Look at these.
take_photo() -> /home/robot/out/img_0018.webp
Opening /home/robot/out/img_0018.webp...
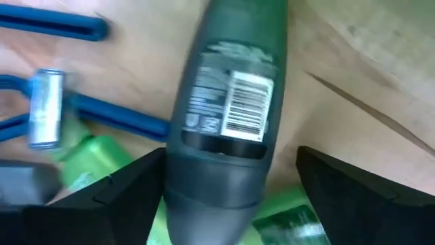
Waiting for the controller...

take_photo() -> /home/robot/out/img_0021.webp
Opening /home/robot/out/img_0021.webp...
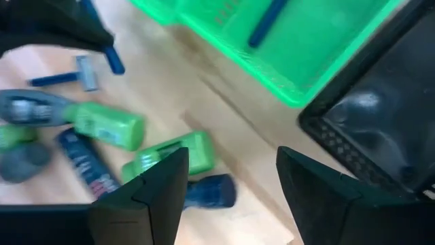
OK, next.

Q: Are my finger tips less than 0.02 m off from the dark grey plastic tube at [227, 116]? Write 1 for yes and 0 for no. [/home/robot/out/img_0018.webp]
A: 0
